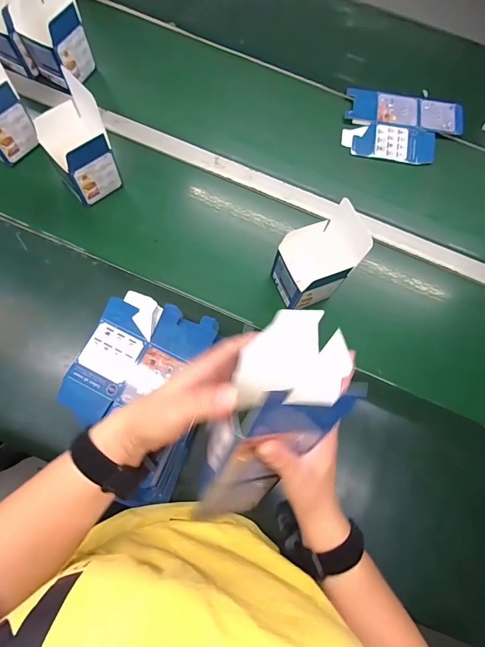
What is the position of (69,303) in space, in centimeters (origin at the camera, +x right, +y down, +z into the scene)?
(-28.8, -3.3, 60.2)

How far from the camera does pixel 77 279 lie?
0.606m

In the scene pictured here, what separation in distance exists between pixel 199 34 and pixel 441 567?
106.6 cm

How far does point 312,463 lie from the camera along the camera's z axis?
0.303m

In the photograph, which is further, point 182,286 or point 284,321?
point 182,286

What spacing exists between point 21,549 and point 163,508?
17.9 cm

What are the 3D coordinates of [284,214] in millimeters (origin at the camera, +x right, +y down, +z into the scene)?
(78, -200, 664)

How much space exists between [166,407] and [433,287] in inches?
22.05

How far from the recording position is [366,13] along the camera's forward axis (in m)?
0.805

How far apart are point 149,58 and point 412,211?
2.090 feet

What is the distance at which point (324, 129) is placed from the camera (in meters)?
0.727

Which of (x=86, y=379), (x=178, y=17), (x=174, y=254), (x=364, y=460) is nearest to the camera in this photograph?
(x=86, y=379)

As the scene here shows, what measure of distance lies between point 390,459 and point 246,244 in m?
0.442

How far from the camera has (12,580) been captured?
264 mm

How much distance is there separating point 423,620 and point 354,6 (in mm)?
1162

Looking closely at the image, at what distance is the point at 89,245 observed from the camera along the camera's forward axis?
65.9 centimetres

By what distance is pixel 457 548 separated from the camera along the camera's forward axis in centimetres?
55.8

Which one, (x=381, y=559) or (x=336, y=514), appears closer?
(x=336, y=514)

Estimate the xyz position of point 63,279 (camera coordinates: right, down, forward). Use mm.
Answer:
(-300, -75, 607)

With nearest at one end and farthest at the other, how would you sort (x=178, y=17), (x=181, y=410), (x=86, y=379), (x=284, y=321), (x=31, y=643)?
1. (x=31, y=643)
2. (x=181, y=410)
3. (x=284, y=321)
4. (x=86, y=379)
5. (x=178, y=17)

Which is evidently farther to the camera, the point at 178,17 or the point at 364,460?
the point at 178,17

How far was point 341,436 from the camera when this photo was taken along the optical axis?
0.573 metres

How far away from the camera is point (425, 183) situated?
690mm
